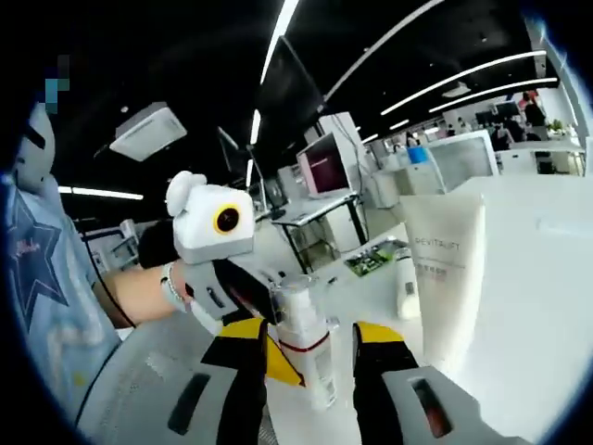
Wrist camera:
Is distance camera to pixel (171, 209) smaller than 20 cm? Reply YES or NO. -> YES
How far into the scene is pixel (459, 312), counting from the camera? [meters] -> 0.09 m
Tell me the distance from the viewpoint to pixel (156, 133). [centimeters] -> 170 cm
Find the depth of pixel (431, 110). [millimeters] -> 4009 mm
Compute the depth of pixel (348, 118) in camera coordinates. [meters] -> 4.31 m
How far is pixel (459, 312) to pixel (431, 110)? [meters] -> 6.31 m
